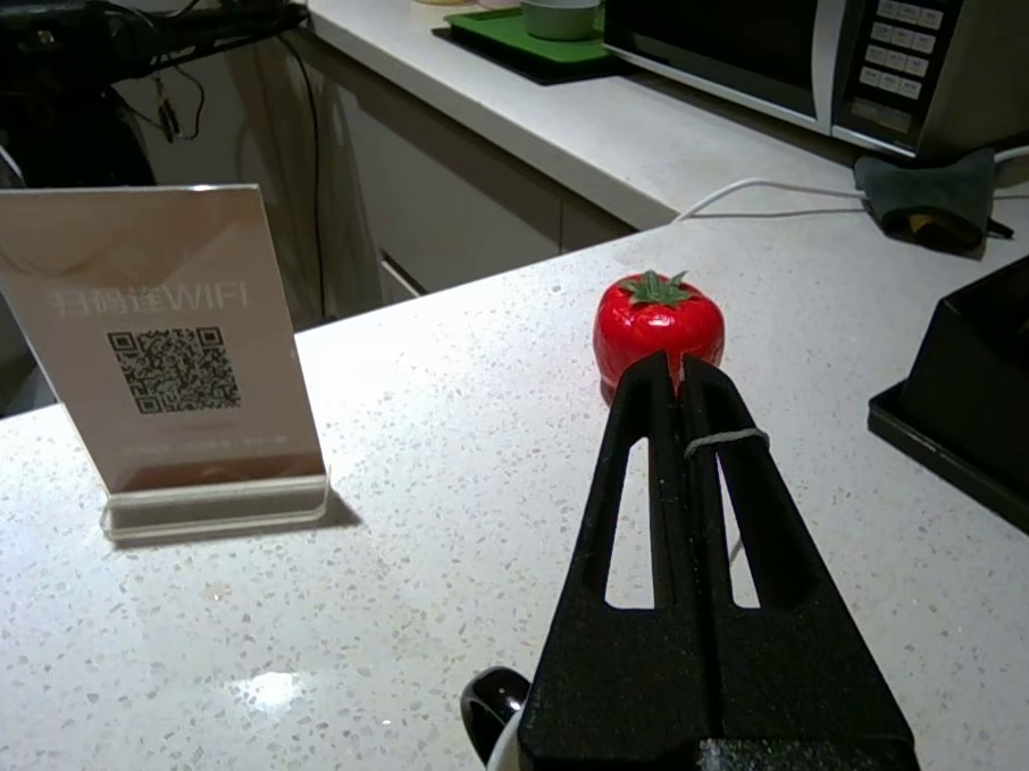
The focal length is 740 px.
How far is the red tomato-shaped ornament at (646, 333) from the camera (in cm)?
41.7
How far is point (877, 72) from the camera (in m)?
0.685
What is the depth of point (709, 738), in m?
0.067
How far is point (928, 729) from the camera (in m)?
0.301
